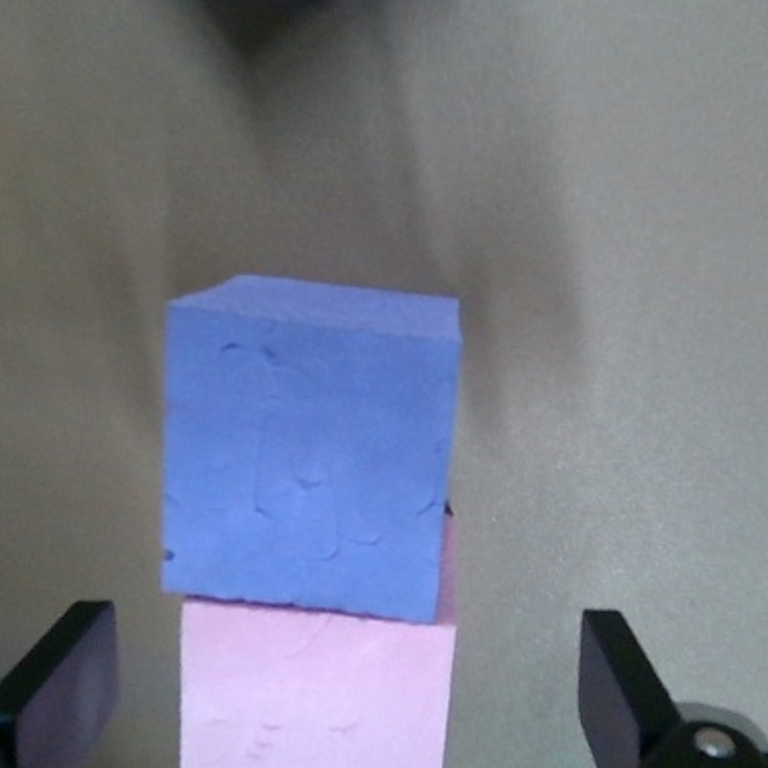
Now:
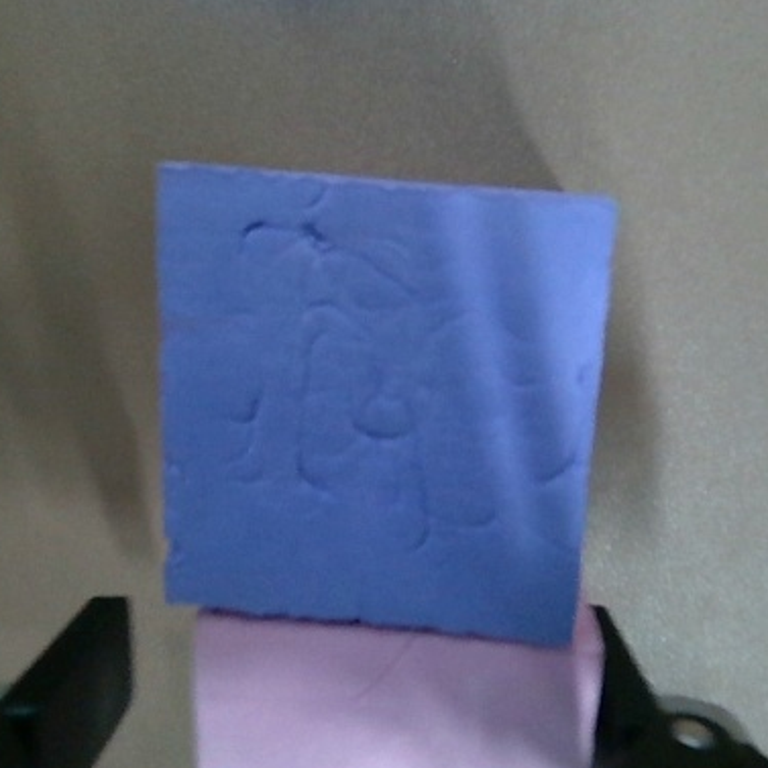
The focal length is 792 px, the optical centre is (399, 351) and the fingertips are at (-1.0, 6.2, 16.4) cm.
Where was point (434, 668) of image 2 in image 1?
[345, 636]
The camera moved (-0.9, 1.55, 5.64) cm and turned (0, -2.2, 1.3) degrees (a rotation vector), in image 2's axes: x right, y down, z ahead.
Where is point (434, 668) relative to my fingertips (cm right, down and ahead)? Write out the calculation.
Match in image 1: (345, 636)
Lens distortion: small
With the camera's turn undone = (345, 636) rotated by (0, 2.2, -1.3) degrees = (382, 636)
Disparity in x = 382 - 434 = -52 px
Pixels from centre = 382 - 399 = -17 px
Depth = (focal length * move right - pixels from centre * move ahead) / disparity = (792 * (-0.9) - (-17) * 5.64) / (-52) = (-712.8 - (-95.88)) / (-52) = -616.92 / (-52) = 11.9 cm
Right of the camera = (x - centre x) * depth / focal length = (434 - 399) * 11.9 / 792 = 0.5 cm
Down from the camera = (y - centre y) * depth / focal length = (668 - 351) * 11.9 / 792 = 4.8 cm
From the fingertips = (right, down, depth) - fingertips = (0.5, 4.8, 11.9) - (-1.0, 6.2, 16.4) = (1.5, -1.4, -4.5) cm
Is that point where the fingertips would close? maybe
